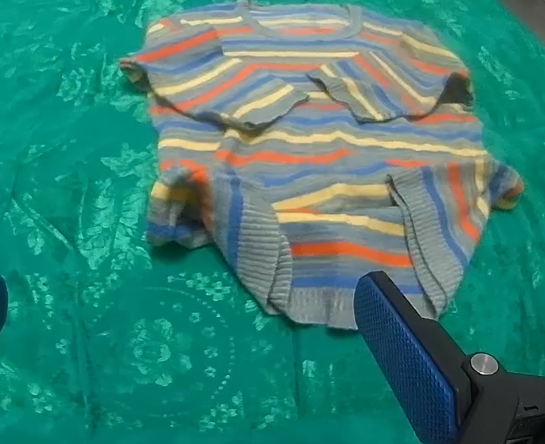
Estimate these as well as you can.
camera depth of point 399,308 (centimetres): 10.4
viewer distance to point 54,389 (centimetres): 24.9
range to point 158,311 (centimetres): 28.4
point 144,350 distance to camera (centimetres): 27.0
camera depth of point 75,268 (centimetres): 29.0
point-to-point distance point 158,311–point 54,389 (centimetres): 9.7
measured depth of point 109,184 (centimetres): 33.5
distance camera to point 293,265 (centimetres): 29.9
